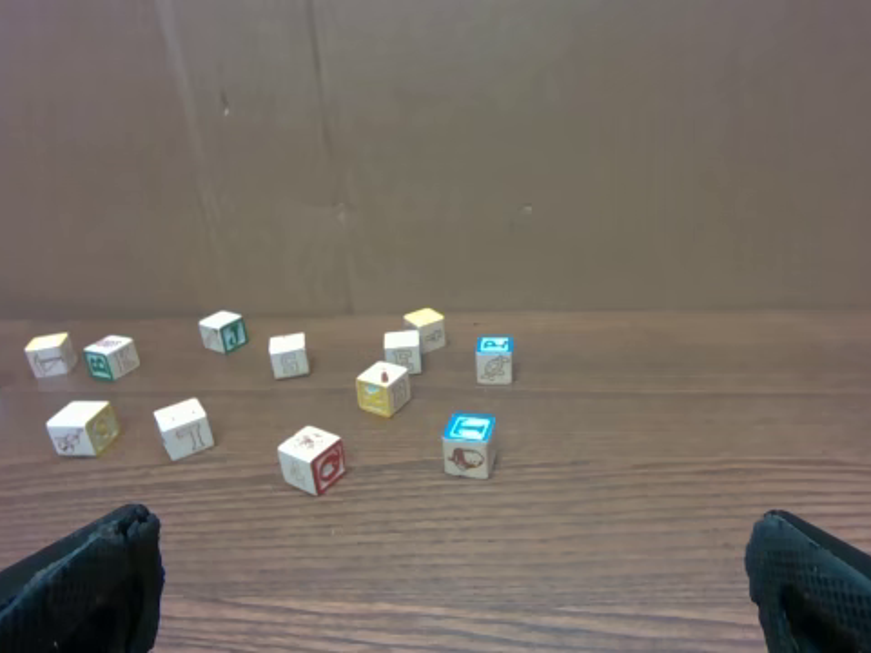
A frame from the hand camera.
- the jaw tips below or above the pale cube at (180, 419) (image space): below
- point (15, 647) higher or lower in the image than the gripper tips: lower
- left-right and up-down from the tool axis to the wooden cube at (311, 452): left: 10 centimetres, down: 16 centimetres
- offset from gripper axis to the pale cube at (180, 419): left: 21 centimetres, down: 17 centimetres
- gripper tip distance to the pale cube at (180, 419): 39 centimetres
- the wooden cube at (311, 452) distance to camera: 38 centimetres
